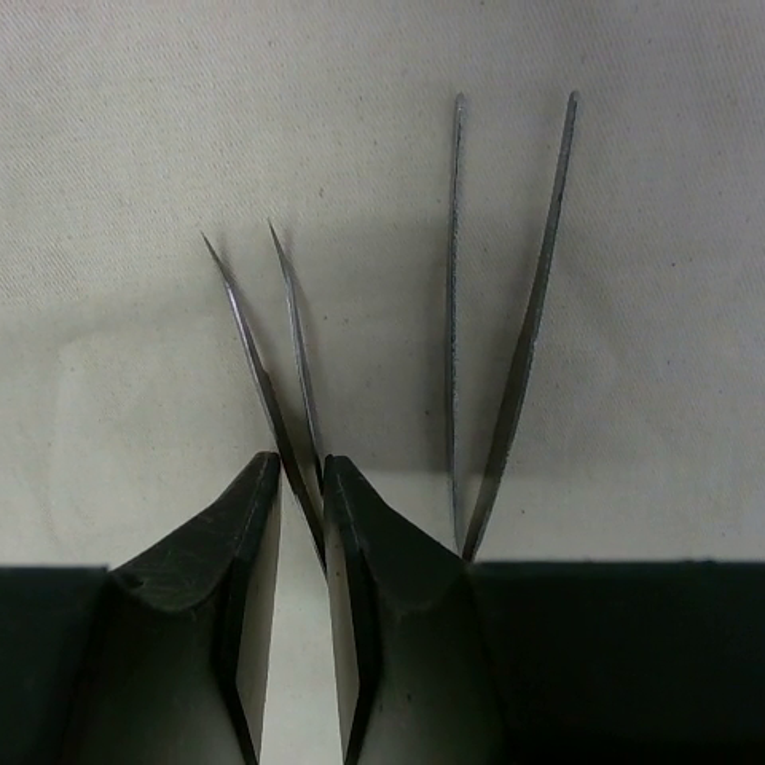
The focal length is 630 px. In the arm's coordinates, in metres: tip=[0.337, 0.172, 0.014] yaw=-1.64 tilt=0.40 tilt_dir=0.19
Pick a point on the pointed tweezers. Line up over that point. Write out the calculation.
Pointed tweezers: pixel (262, 378)
Spot straight below the gripper: (293, 443)
Error right in the image ≈ -0.007 m
Error up in the image ≈ 0.019 m
Image right, in the arm's axes = (cos(yaw), sin(yaw)) = (cos(-1.64), sin(-1.64)) = (-0.069, -0.998)
Image up, in the arm's axes = (-sin(yaw), cos(yaw)) = (0.998, -0.069)
Move = error right * image right + error up * image up = -0.007 * (-0.069, -0.998) + 0.019 * (0.998, -0.069) = (0.019, 0.006) m
Target = tip + move = (0.337, 0.172) + (0.019, 0.006) = (0.356, 0.178) m
Distance to move = sqrt(0.019^2 + 0.006^2) = 0.01992 m
Lined up before moving (within 0.02 m)? 0.01992 < 0.02, so yes
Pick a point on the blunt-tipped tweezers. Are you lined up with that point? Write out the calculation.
Blunt-tipped tweezers: pixel (470, 526)
Spot straight below the gripper: (293, 443)
Error right in the image ≈ 0.046 m
Error up in the image ≈ -0.023 m
Image right, in the arm's axes = (cos(yaw), sin(yaw)) = (cos(-1.64), sin(-1.64)) = (-0.069, -0.998)
Image up, in the arm's axes = (-sin(yaw), cos(yaw)) = (0.998, -0.069)
Move = error right * image right + error up * image up = 0.046 * (-0.069, -0.998) + (-0.023) * (0.998, -0.069) = (-0.026, -0.044) m
Target = tip + move = (0.337, 0.172) + (-0.026, -0.044) = (0.311, 0.128) m
Distance to move = sqrt((-0.026)^2 + (-0.044)^2) = 0.051 m
Lined up (within 0.02 m)? 0.051 >= 0.02, so no
